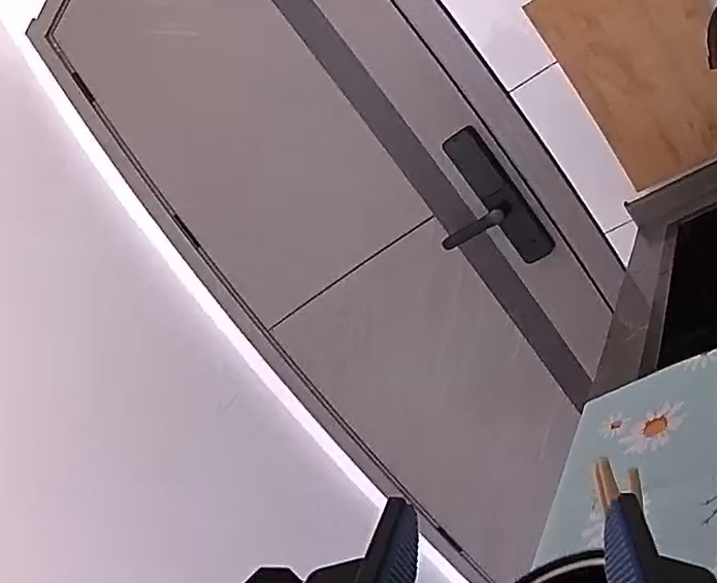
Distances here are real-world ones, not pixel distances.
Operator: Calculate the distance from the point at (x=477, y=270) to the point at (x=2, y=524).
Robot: 4 ft
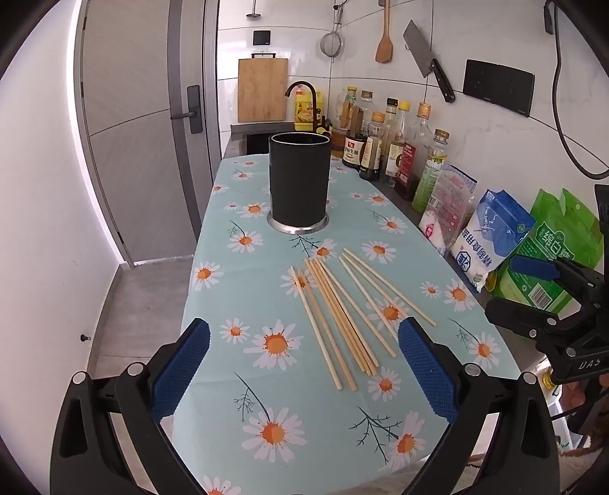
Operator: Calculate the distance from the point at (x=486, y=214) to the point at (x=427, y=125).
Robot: 1 ft
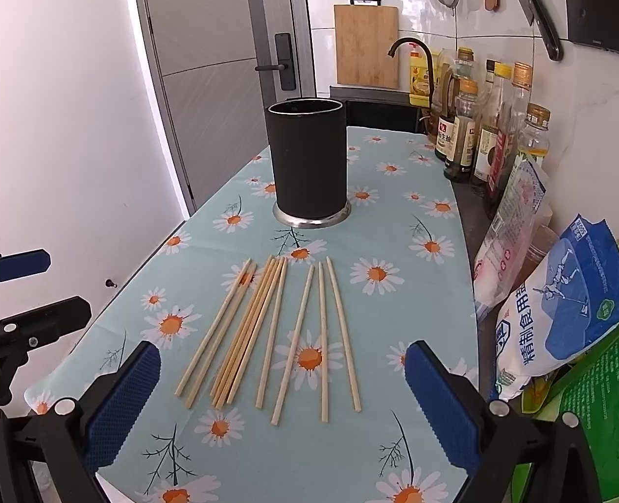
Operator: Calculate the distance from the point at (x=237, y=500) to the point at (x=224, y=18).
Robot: 5 ft
